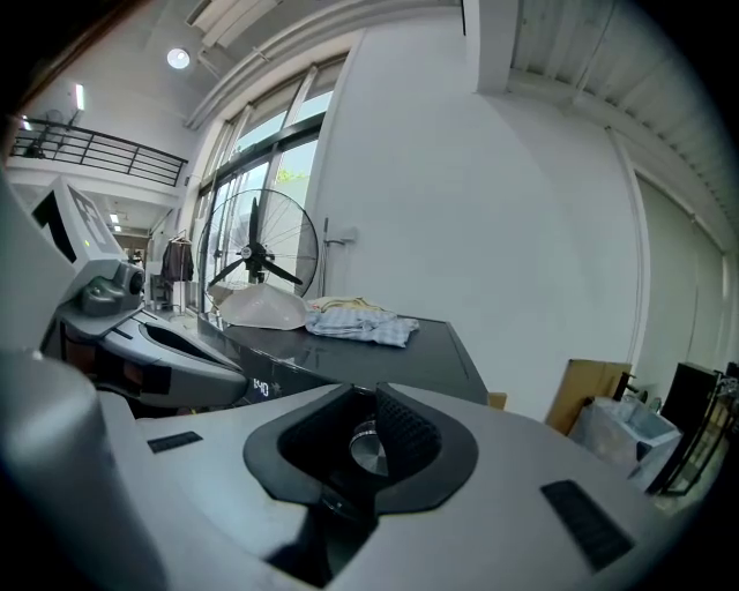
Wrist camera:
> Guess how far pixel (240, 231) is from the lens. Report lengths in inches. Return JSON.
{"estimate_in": 68.3}
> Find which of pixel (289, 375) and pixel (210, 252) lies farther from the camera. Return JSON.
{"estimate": "pixel (210, 252)"}
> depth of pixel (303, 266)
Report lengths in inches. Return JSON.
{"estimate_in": 36.9}
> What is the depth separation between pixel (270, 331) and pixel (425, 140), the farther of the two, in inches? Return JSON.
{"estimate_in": 19.3}
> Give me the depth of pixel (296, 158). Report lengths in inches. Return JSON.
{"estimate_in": 57.7}
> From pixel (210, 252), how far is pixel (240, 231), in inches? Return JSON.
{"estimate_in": 37.0}
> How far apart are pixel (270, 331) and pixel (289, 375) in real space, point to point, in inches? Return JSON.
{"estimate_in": 5.5}
